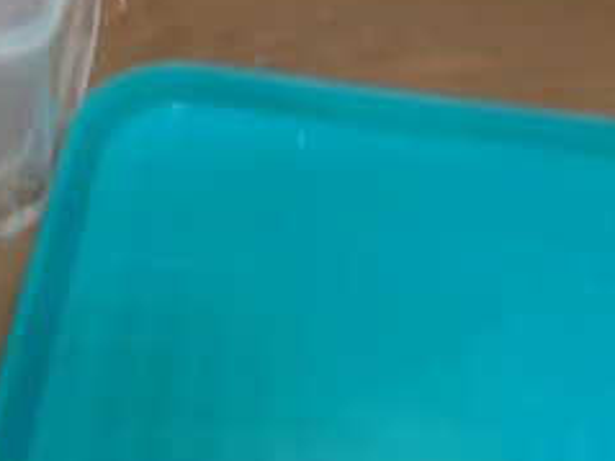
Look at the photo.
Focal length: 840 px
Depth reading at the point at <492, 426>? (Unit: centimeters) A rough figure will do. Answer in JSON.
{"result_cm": 32}
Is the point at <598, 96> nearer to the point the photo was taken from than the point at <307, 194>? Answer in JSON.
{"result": false}
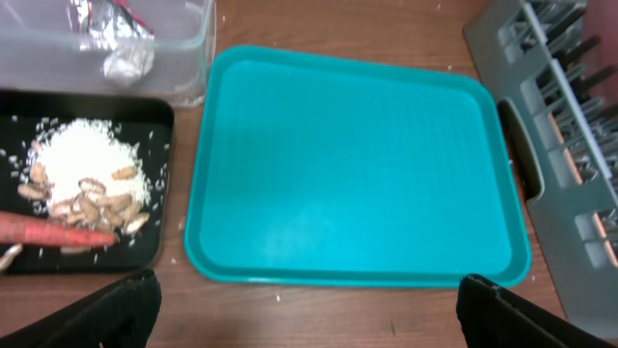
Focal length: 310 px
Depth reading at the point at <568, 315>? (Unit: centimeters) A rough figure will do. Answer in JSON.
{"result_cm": 38}
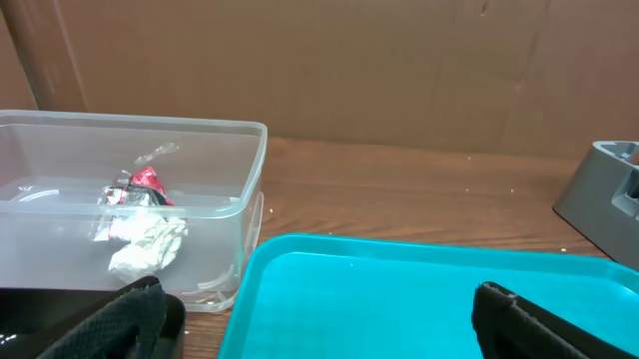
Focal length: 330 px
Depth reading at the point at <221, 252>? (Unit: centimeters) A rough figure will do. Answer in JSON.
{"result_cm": 25}
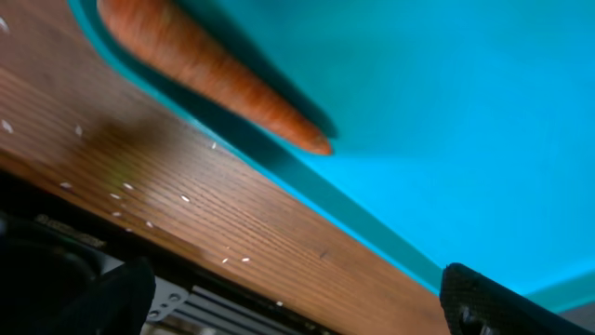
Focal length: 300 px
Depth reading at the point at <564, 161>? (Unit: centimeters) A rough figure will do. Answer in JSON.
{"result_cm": 19}
